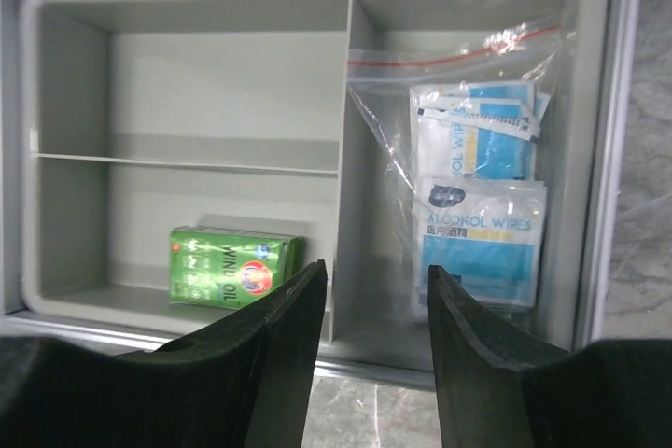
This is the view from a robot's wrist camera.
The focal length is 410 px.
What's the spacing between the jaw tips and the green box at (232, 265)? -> Approximately 6.9 cm.
